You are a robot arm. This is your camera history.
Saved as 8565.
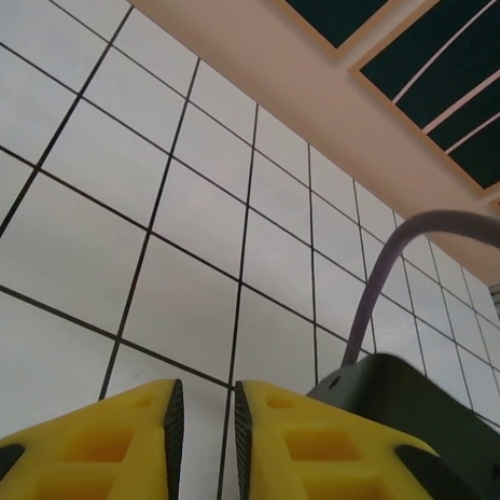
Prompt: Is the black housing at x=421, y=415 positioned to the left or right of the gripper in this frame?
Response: right

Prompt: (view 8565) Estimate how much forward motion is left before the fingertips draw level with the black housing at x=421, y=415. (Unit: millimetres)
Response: 24 mm

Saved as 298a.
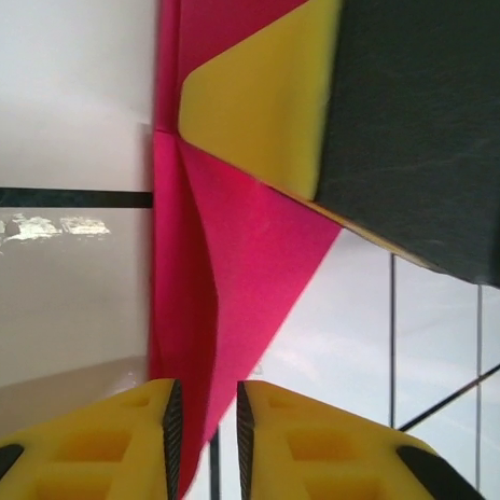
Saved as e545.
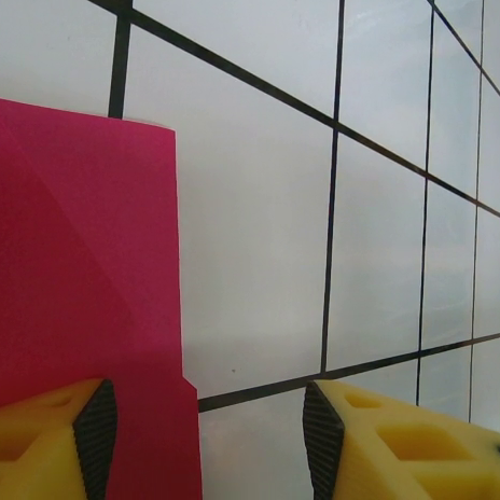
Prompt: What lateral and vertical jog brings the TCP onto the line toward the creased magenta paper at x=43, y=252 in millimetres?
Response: left: 35 mm, up: 31 mm

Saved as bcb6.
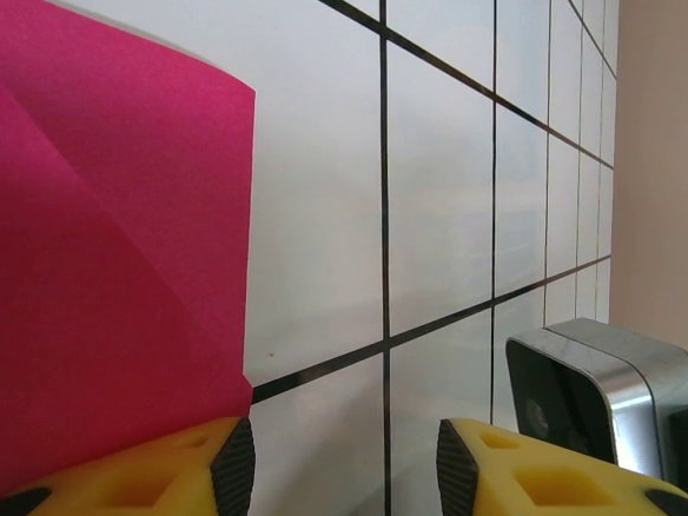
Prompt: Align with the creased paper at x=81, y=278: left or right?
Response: left

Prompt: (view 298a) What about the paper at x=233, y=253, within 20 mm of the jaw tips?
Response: nope

